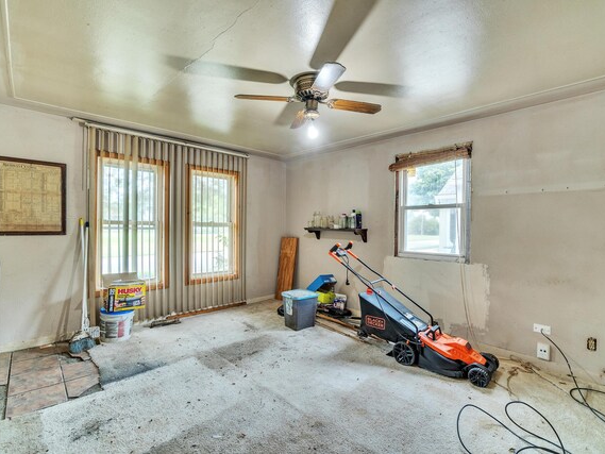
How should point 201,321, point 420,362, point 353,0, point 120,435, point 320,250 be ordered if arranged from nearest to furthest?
point 353,0, point 120,435, point 420,362, point 201,321, point 320,250

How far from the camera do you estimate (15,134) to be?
326 centimetres

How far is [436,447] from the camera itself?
6.27ft

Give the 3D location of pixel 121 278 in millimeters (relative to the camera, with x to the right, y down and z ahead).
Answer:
(-2293, 647, 3844)

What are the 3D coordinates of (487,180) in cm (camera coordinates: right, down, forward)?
(203, -51, 332)

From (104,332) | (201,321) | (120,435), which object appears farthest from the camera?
(201,321)

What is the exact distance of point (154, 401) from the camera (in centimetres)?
237

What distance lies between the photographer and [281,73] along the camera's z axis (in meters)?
2.44

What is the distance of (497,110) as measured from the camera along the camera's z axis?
3121 millimetres

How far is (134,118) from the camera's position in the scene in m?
3.56

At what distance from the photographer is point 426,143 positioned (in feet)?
12.5

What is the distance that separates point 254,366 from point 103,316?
1.93 metres

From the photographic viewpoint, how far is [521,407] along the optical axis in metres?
2.32

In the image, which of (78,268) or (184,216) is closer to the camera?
(78,268)

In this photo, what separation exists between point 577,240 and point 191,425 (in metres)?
3.60

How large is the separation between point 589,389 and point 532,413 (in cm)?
81

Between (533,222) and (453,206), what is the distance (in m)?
0.80

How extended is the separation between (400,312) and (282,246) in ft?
9.53

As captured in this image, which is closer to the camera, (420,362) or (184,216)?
(420,362)

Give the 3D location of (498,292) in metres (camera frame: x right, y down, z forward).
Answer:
(2.09, 0.71, 3.23)

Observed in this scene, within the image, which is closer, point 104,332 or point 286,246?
point 104,332

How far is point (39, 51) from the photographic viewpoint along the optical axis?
2170mm

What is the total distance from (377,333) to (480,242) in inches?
59.7
